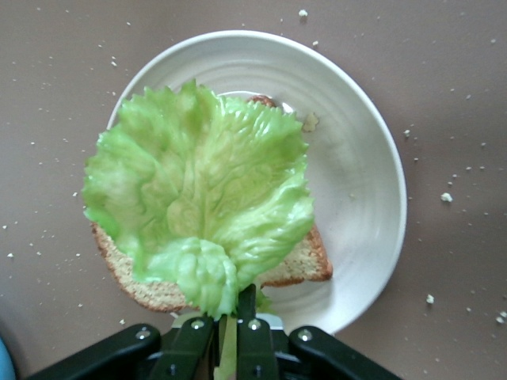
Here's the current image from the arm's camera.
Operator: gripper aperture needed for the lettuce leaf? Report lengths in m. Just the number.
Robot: 0.104
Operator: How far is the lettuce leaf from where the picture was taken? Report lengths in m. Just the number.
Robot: 0.143
